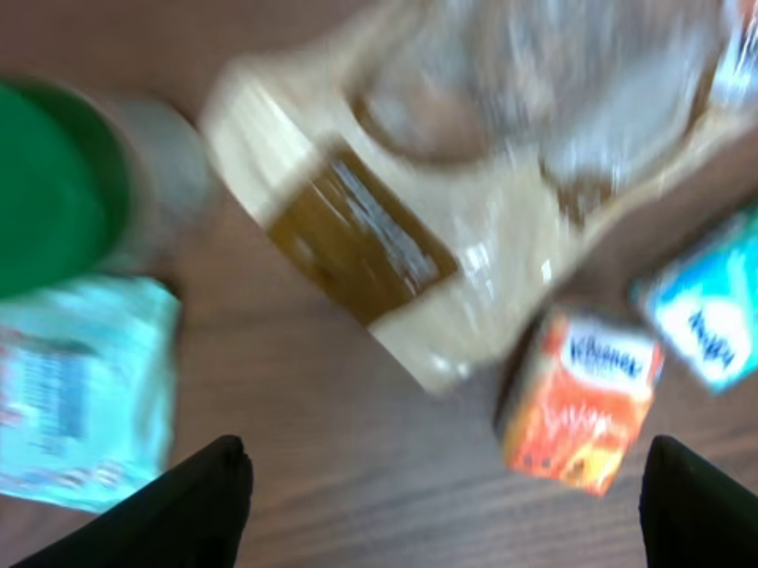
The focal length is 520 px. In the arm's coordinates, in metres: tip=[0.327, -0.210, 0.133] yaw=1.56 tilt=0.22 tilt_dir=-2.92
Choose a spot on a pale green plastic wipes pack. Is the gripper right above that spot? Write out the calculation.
Pale green plastic wipes pack: pixel (79, 377)
Going straight down, the gripper lands at: (440, 301)
Error right in the image ~ -0.153 m
Error up in the image ~ -0.035 m
Image right, in the arm's axes = (cos(yaw), sin(yaw)) = (cos(1.56), sin(1.56)) = (0.011, 1.000)
Image up, in the arm's axes = (-sin(yaw), cos(yaw)) = (-1.000, 0.011)
Move = error right * image right + error up * image up = -0.153 * (0.011, 1.000) + (-0.035) * (-1.000, 0.011) = (0.033, -0.153) m
New position = tip + move = (0.327, -0.210) + (0.033, -0.153) = (0.360, -0.363) m
Distance to move = sqrt(0.033**2 + (-0.153)**2) = 0.157 m
Lined up (within 0.02 m)? 0.157 >= 0.02, so no
